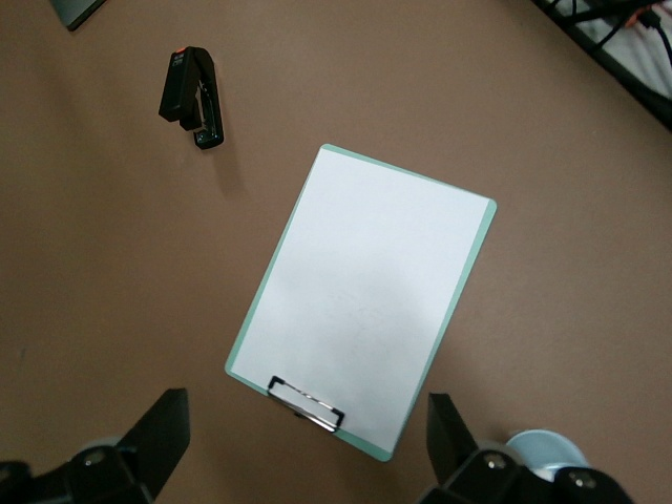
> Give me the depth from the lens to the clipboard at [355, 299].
46.9 centimeters.
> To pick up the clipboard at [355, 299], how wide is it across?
22.0 centimeters.
